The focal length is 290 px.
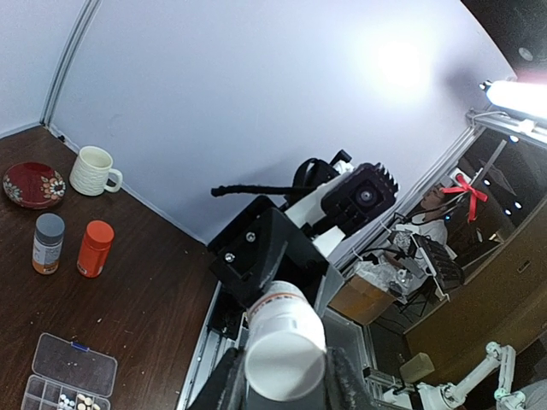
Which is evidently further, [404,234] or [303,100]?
[404,234]

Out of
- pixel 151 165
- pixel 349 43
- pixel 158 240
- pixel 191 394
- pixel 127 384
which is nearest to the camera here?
pixel 127 384

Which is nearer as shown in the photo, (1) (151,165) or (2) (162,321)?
(2) (162,321)

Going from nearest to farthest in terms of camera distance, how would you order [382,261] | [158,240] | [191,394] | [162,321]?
[191,394], [162,321], [158,240], [382,261]

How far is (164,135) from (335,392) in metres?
0.755

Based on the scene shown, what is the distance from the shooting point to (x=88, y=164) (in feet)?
1.800

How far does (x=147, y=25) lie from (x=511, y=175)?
15.201 ft

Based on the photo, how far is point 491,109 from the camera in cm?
53.8

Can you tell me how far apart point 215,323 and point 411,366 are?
246.1cm

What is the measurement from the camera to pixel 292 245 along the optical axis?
209 mm

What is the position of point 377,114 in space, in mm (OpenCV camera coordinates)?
(235, -244, 651)

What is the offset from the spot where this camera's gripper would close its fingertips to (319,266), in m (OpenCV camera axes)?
(0.027, -0.014, 0.116)

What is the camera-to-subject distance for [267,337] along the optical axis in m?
0.088

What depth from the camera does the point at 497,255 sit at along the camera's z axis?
2275 mm

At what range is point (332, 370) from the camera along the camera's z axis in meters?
0.077

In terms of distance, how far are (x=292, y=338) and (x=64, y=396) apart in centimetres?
42.6

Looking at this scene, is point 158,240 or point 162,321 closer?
point 162,321

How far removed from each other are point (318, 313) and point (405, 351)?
3.063 m

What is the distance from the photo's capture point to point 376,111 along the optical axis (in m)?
0.649

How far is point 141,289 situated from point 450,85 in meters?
0.867

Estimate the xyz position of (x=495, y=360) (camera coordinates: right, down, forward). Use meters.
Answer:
(0.699, 0.482, 0.676)

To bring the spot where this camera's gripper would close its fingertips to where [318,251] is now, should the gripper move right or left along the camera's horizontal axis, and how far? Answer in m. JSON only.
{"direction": "right", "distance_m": 0.026}

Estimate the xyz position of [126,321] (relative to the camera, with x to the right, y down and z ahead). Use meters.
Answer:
(-0.282, 0.197, 0.449)

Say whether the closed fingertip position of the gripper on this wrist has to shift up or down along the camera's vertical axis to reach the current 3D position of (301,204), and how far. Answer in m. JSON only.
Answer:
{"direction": "up", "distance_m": 0.060}

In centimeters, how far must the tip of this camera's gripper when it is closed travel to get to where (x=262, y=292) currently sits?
4.7

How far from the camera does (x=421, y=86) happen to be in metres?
0.610

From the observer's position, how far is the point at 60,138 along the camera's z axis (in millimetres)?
690
